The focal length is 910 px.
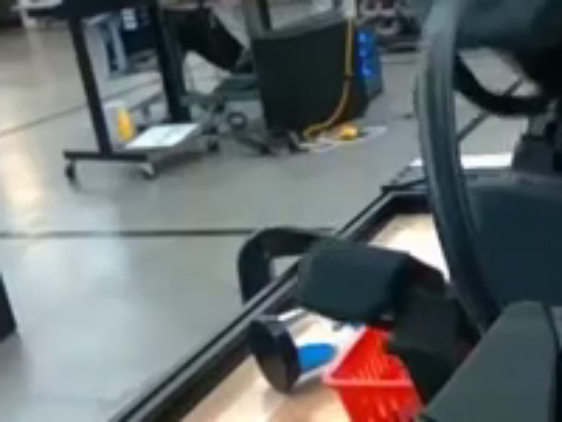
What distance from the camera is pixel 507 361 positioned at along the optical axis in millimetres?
85

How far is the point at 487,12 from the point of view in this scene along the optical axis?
24.3cm

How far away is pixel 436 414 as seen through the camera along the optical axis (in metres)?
0.075

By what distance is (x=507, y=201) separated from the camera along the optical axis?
0.812 ft

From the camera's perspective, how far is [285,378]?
1.757ft

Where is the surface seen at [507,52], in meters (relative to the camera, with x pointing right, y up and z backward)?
(0.066, 0.046, -0.257)

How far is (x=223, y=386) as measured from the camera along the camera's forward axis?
56.1 cm

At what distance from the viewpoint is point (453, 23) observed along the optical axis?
23.6cm

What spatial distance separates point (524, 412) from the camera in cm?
7.4

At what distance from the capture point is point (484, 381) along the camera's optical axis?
8.1 cm
